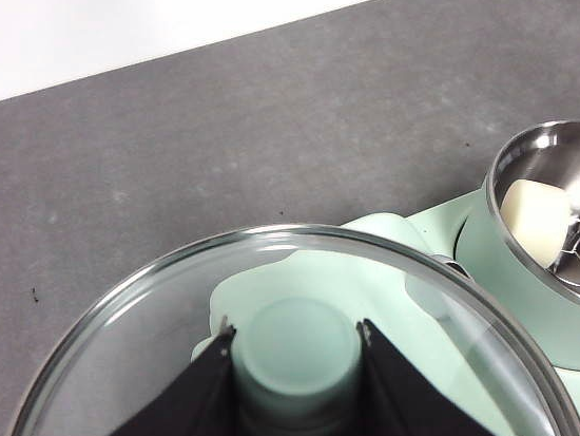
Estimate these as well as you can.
Operator: Which is farther away in this picture, the spot at <34, 246> or the spot at <162, 51>?
Robot: The spot at <162, 51>.
Operator: Is the spot at <69, 216> nearer than 20 centimetres to the camera or not? True or false?
Robot: False.
Operator: farther from camera: the spot at <321, 102> or the spot at <551, 414>?
Robot: The spot at <321, 102>.
Operator: What is the distance between the camera and the spot at <301, 321>? (in cm) No need to be exact.
Robot: ~10 centimetres.
Operator: Estimate depth: the spot at <35, 408>. (in cm) No need to be exact.
Robot: ~15 centimetres.
Operator: Please give distance of the spot at <34, 246> from the spot at <321, 102>. (in cm) No need to be exact.
Robot: ~34 centimetres.
